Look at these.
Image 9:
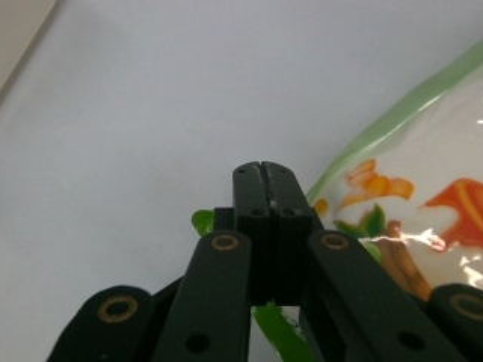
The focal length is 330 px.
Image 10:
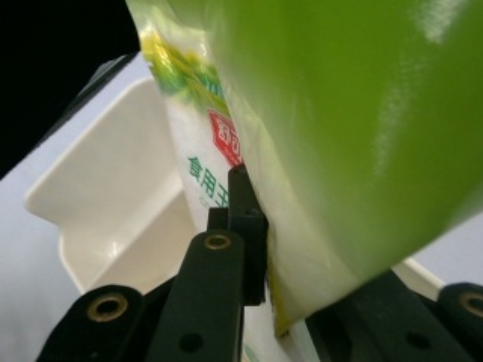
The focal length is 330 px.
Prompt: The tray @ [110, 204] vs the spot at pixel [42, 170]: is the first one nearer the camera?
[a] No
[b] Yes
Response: [b] Yes

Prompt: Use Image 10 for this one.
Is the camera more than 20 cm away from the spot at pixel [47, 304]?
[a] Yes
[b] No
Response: [a] Yes

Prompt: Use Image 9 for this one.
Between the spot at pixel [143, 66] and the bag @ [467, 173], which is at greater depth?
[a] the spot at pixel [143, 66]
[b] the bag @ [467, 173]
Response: [a] the spot at pixel [143, 66]

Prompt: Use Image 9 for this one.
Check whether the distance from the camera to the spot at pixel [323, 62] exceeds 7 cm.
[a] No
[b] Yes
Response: [b] Yes

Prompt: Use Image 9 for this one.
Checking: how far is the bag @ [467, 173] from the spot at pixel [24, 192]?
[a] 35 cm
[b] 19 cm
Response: [b] 19 cm

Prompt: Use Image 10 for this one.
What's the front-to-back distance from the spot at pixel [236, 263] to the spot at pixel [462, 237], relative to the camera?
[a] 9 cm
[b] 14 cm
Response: [b] 14 cm

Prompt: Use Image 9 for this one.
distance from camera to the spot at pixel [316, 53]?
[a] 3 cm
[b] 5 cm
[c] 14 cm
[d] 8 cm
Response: [c] 14 cm

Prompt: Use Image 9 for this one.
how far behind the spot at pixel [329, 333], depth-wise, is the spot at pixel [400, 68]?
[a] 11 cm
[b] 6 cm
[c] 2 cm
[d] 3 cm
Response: [b] 6 cm

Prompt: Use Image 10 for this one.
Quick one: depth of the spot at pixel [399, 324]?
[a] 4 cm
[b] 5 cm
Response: [b] 5 cm

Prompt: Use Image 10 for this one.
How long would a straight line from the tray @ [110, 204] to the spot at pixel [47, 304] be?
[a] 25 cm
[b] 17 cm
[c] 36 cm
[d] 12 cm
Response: [d] 12 cm

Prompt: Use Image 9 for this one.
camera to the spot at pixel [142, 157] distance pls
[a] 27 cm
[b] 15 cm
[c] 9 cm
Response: [b] 15 cm

